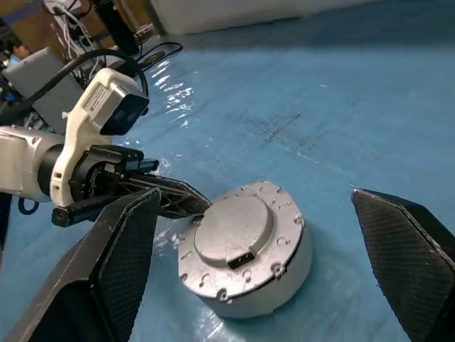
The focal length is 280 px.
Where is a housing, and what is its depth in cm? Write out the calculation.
Location: (245, 246)
Endpoints: (206, 210), (293, 295)
Size in pixels = sqrt((293 - 206)^2 + (295 - 210)^2) = 122 px
Actual size ≈ 7.8 cm
Distance = focal length * actual size / size in pixels = 280 * 7.8 / 122 = 17.9 cm
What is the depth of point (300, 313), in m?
0.171
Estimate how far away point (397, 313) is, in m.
0.075
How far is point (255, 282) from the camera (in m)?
0.152
